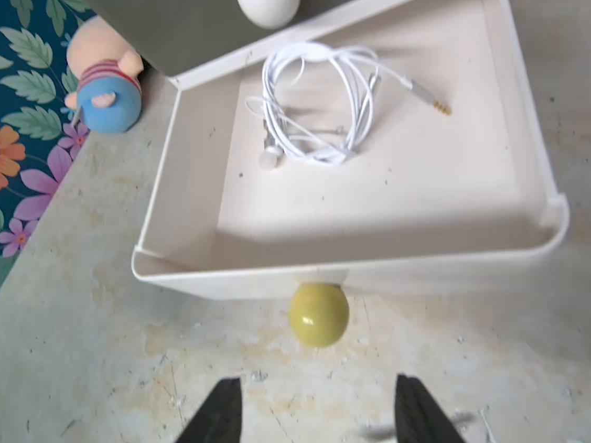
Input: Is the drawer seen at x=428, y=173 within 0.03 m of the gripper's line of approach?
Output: No
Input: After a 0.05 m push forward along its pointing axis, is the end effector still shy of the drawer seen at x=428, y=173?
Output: Yes
